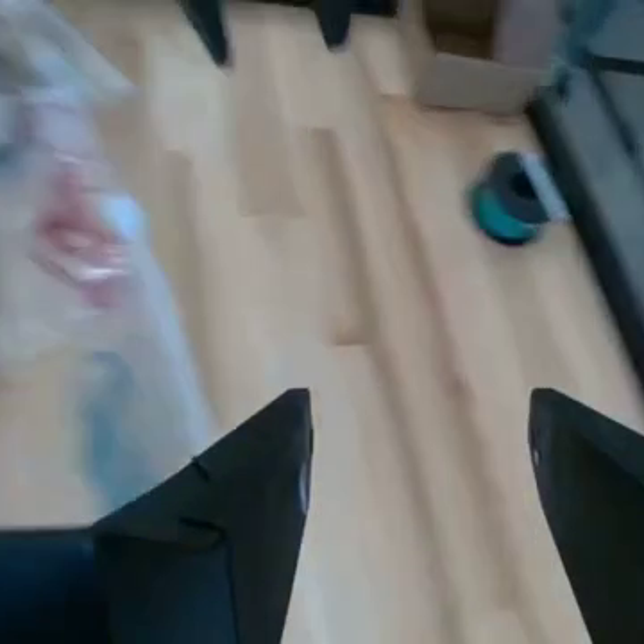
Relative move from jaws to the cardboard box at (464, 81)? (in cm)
right: 6.0 centimeters, then up: 7.2 centimeters, then forward: 42.2 centimeters

